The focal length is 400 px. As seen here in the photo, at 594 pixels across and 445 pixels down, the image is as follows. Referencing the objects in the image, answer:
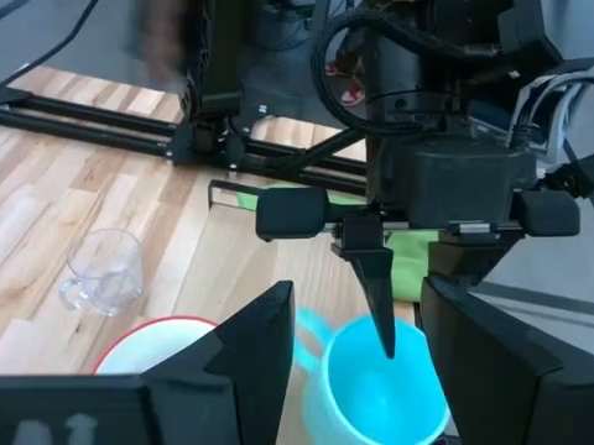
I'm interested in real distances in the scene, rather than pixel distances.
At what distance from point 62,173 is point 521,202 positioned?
0.65 metres

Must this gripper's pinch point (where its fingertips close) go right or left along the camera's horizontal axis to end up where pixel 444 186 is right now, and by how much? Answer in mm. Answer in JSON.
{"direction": "right", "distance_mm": 52}

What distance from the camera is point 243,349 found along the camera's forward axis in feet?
0.22

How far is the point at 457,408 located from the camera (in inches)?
3.25

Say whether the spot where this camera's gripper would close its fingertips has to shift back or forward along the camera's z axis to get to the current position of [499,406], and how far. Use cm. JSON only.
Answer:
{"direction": "back", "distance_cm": 4.2}

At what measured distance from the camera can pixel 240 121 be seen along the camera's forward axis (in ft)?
2.42

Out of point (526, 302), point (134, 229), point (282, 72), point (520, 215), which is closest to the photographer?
point (520, 215)

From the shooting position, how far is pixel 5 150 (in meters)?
0.65

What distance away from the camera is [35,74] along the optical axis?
79.4cm

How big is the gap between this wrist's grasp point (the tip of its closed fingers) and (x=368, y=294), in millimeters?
131

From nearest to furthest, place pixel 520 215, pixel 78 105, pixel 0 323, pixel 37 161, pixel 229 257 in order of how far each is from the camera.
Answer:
pixel 520 215
pixel 229 257
pixel 0 323
pixel 37 161
pixel 78 105

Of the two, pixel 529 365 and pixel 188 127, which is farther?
pixel 188 127

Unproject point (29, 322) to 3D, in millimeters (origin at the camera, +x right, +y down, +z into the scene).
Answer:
(-311, 116, 479)

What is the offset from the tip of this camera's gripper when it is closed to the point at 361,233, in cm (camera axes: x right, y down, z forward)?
(2.0, -1.4, 11.4)

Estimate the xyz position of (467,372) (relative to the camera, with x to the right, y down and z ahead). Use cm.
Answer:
(3.4, 3.0, 7.7)

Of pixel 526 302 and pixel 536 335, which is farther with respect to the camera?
pixel 526 302

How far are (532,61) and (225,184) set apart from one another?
0.32 m

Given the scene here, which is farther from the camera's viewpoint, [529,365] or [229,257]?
[229,257]

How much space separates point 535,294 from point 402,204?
1825mm

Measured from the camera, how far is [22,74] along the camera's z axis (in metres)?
0.79

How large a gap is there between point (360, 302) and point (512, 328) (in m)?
0.32

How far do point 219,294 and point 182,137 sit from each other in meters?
0.41

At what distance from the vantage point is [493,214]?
0.606 feet

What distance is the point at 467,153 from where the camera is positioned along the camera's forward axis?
0.583 ft

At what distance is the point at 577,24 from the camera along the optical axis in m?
0.16

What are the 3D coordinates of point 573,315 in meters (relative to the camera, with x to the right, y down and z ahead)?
(1.201, 0.406, 1.657)

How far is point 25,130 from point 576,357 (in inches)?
32.35
